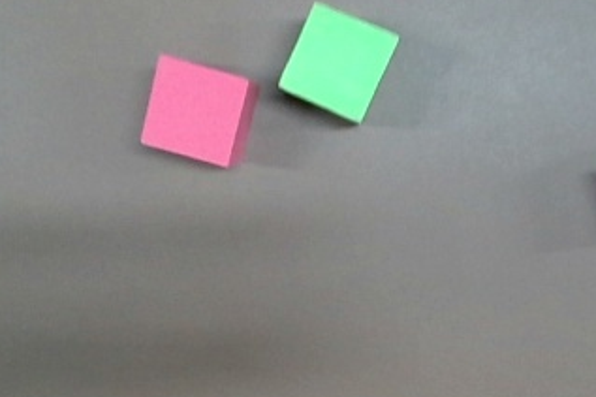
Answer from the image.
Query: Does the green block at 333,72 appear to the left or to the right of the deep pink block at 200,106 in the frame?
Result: Right
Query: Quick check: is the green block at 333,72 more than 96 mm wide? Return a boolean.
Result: False
